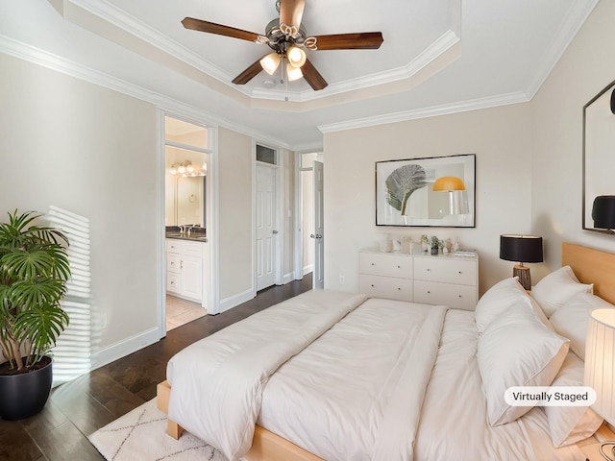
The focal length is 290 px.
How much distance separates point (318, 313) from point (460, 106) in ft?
9.17

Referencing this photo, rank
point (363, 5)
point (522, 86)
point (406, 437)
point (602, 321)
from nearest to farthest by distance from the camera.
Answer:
1. point (602, 321)
2. point (406, 437)
3. point (363, 5)
4. point (522, 86)

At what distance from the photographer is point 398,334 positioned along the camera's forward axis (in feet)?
5.84

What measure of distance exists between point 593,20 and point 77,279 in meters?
3.96

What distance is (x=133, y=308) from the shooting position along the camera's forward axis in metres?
2.83

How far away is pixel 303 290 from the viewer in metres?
4.98

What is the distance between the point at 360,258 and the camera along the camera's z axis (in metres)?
3.51

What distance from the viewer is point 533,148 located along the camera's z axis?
2.89 meters

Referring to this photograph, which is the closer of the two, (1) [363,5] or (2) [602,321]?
(2) [602,321]

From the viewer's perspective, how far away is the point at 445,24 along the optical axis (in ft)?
7.00

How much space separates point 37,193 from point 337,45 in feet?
8.06

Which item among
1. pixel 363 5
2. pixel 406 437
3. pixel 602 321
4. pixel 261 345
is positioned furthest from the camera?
pixel 363 5

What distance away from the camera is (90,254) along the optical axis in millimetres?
2488

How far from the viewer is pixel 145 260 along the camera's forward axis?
9.66ft

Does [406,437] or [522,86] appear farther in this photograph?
[522,86]

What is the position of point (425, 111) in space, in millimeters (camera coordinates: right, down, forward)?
(1392, -1403, 3418)

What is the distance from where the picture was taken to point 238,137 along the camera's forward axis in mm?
4070

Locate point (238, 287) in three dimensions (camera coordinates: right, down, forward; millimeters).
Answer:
(-992, 825, 4172)

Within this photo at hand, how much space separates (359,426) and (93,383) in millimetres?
2293

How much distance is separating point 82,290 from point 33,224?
63 cm

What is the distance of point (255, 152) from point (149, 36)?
2.22 m

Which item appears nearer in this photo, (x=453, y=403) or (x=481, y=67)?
(x=453, y=403)

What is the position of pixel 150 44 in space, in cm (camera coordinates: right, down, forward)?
(-124, -146, 228)
